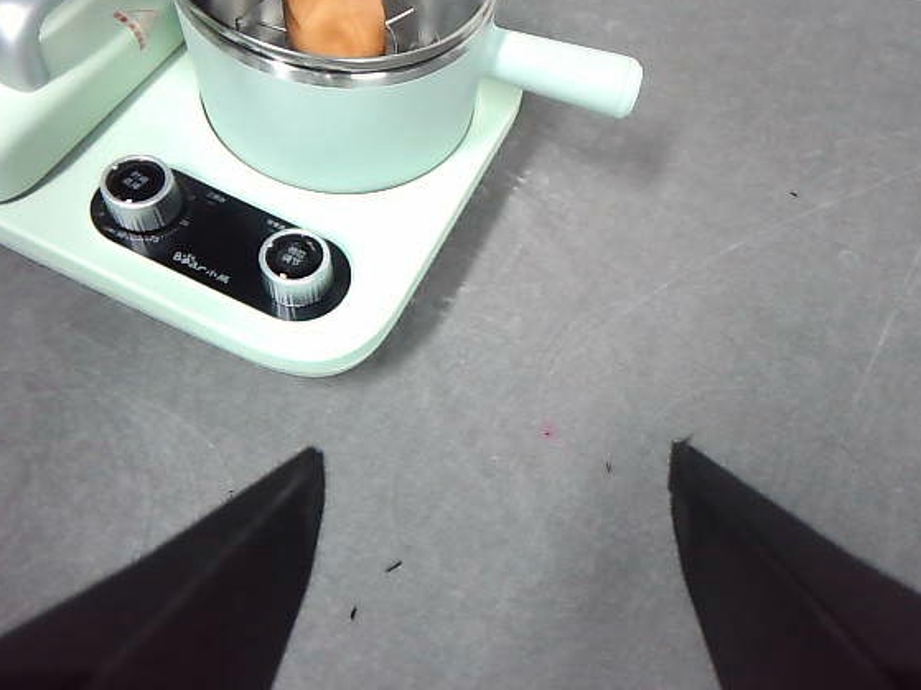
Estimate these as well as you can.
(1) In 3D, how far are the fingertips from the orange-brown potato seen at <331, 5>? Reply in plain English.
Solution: It measures 0.300 m.
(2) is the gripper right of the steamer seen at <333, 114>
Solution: yes
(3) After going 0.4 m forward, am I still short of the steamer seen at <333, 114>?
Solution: no
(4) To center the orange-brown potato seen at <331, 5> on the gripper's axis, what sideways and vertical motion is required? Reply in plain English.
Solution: You'd move 0.079 m to the left and 0.071 m up.
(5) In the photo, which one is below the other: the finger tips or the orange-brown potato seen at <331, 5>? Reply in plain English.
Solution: In the photo, the finger tips are below the orange-brown potato seen at <331, 5>.
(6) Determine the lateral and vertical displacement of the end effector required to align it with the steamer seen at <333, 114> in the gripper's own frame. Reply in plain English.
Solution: The in-plane displacement from the gripper axis to the steamer seen at <333, 114> amounts to 0.076 m to the left and 0.024 m up.
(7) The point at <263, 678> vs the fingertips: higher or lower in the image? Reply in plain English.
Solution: In the image, the point at <263, 678> appears lower than the fingertips.
